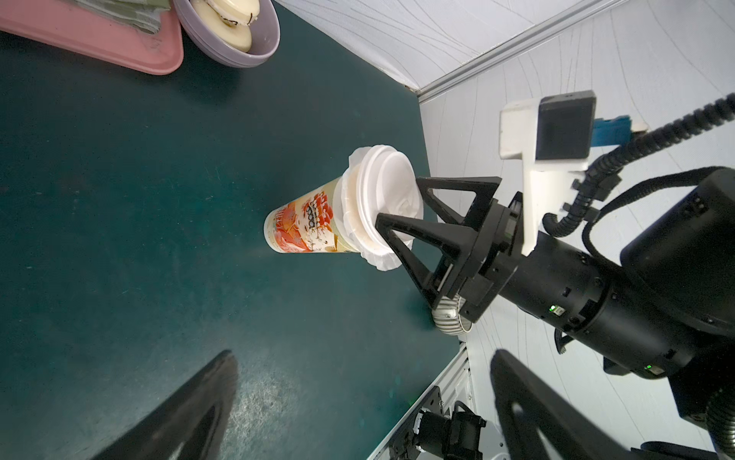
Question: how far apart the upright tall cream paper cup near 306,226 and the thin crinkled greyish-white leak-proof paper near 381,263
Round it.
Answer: Around 9 centimeters, point to point.

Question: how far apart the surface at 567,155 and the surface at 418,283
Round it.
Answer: Around 12 centimeters, point to point.

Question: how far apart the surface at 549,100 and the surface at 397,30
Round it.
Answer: Around 51 centimeters, point to point.

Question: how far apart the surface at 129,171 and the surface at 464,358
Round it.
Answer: Around 79 centimeters, point to point.

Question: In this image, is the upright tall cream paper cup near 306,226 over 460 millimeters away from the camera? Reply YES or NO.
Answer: NO

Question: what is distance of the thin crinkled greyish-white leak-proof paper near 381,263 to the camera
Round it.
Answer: Its depth is about 23 centimeters.

